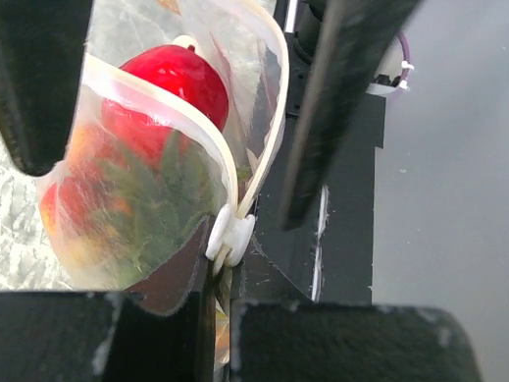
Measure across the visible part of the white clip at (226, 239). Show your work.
True span ~ 1.1 cm
Edges: (210, 233), (245, 247)
Span in pixels = sqrt((245 - 210)**2 + (247 - 233)**2) = 38 px
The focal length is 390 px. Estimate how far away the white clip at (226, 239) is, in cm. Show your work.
Distance = focal length * true span / span in pixels = 390 * 1.1 / 38 = 11.3 cm
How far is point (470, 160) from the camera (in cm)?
41.3
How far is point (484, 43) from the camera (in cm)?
48.0
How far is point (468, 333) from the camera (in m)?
0.344
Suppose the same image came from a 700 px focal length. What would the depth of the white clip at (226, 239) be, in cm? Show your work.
Distance = focal length * true span / span in pixels = 700 * 1.1 / 38 = 20.3 cm
